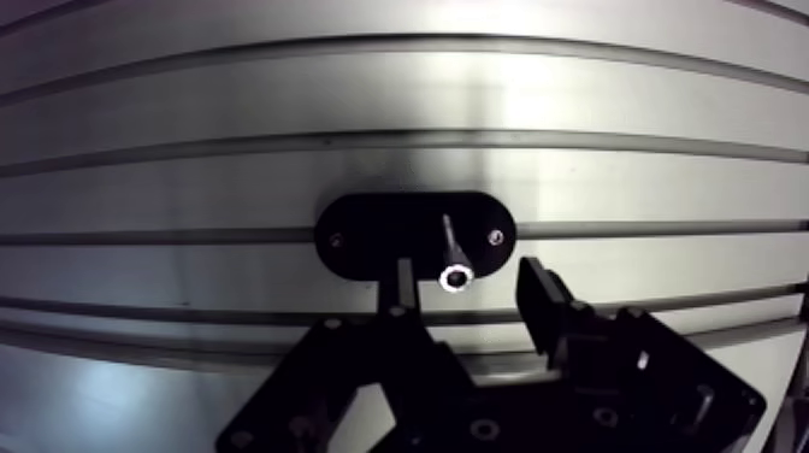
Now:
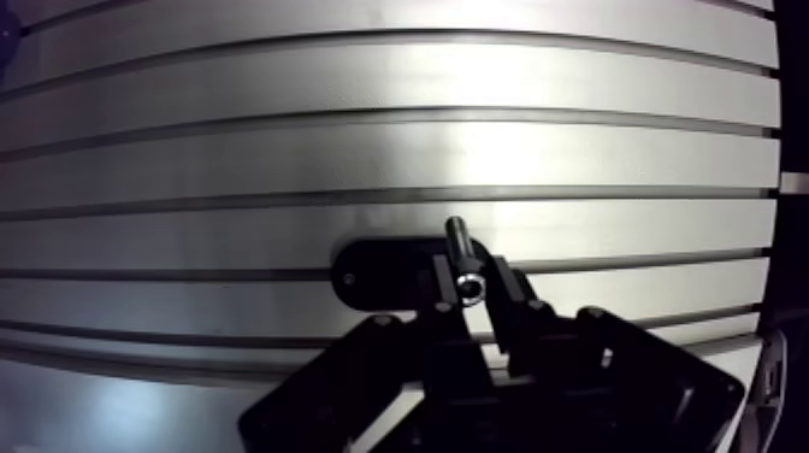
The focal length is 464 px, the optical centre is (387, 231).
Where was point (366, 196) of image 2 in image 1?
[360, 141]
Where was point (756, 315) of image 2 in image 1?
[800, 296]
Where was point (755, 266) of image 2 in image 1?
[800, 241]
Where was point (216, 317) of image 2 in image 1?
[186, 286]
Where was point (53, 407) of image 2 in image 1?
[21, 388]
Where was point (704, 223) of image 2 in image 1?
[749, 186]
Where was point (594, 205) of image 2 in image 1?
[628, 158]
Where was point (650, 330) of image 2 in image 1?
[689, 309]
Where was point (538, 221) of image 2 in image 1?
[564, 173]
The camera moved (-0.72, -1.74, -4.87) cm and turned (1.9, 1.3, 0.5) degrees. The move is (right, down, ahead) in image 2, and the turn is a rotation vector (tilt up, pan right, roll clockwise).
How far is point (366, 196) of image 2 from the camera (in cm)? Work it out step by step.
Same point in image 1: (360, 141)
Lens distortion: small
With the camera's turn undone = (360, 141) rotated by (-1.9, -1.3, -0.5) degrees = (349, 157)
Parallax in y = 157 − 196 = -39 px
Pixels from centre = 157 − 231 = -74 px
Depth = (focal length × move down − pixels from centre × move ahead) ÷ parallax = (464 × (-1.74) − (-74) × (-4.87)) ÷ (-39) = (-807.36 − 360.38) ÷ (-39) = -1167.74 ÷ (-39) = 29.9 cm
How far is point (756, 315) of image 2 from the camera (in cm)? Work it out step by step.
Same point in image 1: (800, 296)
Lens distortion: too large to triangulate
Estimated depth ≈ 30.3 cm
